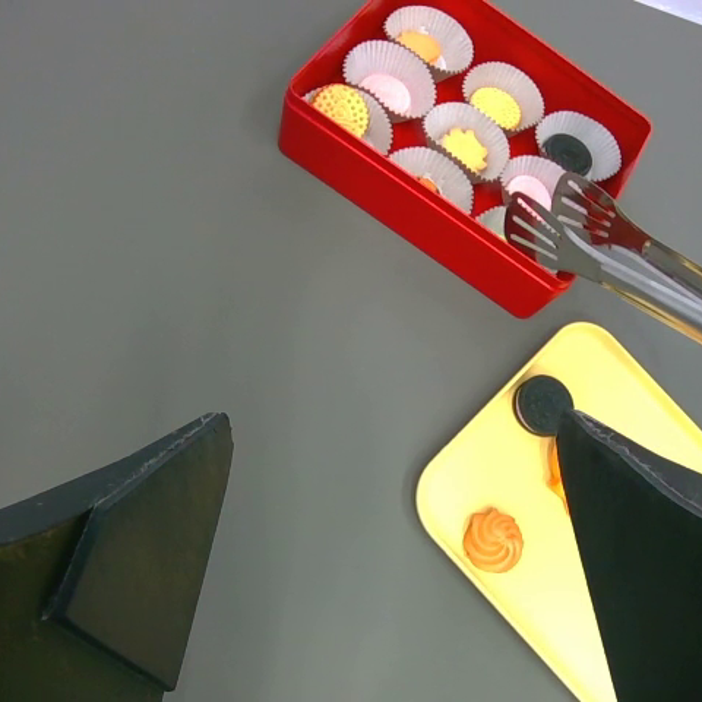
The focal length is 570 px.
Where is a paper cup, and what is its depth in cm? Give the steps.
Location: (389, 72)
Edges: (355, 47), (431, 109)
Size in pixels = √((431 − 355)² + (109 − 47)²) = 98 px
Physical size ≈ 8.0 cm
Distance = focal length × physical size / size in pixels = 570 × 8.0 / 98 = 46.5 cm
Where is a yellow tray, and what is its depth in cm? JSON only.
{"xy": [493, 464], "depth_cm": 40.7}
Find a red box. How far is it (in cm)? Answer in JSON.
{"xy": [338, 157], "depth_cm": 41.3}
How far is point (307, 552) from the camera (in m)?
0.358
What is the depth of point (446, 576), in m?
0.376
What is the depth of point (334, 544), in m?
0.364
